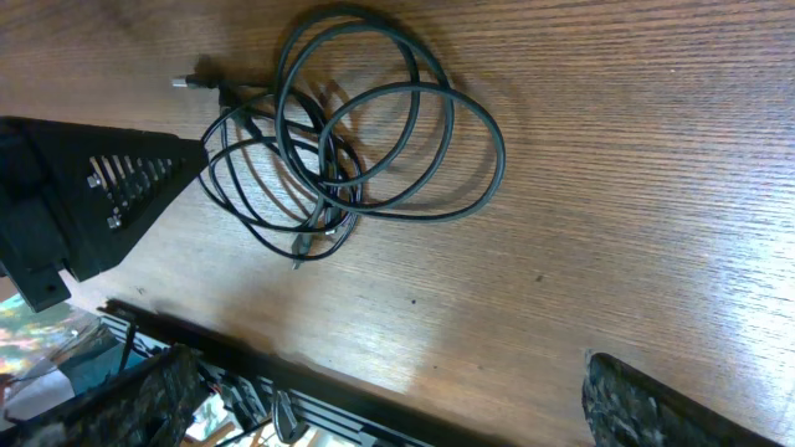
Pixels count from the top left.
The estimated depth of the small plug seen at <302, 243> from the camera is 28.5 centimeters.
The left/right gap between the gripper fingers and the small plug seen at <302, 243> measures 6.6 centimeters to the left.
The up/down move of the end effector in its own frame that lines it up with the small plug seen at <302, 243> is 6.1 centimeters down.
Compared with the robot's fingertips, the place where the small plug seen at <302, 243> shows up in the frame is higher.
